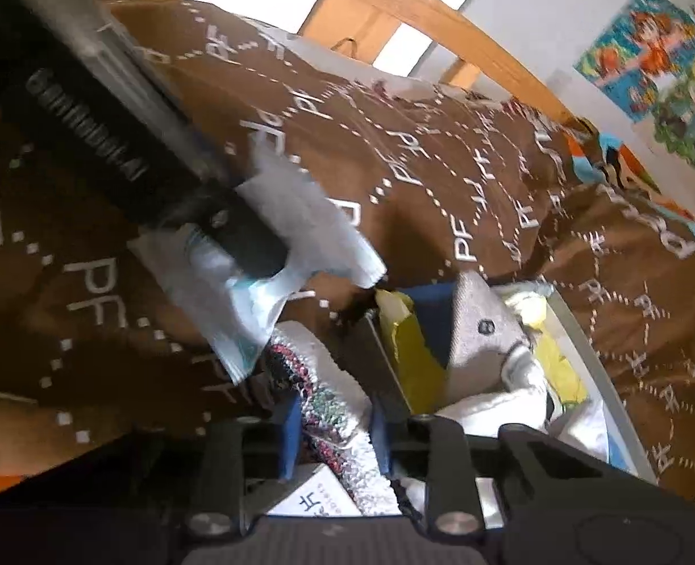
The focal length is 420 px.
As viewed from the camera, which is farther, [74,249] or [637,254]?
[637,254]

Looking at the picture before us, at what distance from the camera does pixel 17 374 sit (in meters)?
0.124

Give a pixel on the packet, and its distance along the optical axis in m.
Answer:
[318, 223], 0.156 m

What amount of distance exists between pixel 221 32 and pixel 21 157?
17.9cm

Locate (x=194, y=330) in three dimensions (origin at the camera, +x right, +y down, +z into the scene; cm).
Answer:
(-6.9, 2.1, 18.0)

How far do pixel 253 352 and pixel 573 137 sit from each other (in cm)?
81.4

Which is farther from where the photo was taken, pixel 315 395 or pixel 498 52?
pixel 498 52

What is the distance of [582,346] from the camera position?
14.59 inches

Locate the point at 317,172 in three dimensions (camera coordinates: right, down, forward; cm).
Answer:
(-1.7, -6.3, 23.8)

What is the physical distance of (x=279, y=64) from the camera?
1.005 ft

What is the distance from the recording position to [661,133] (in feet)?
2.617

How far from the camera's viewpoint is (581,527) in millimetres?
49

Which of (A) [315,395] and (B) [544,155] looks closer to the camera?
(A) [315,395]

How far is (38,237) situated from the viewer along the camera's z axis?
0.142 meters

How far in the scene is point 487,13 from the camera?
3.779 ft

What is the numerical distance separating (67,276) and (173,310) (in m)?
0.050

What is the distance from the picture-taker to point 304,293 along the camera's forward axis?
23.7 centimetres

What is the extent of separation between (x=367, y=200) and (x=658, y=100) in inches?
40.94
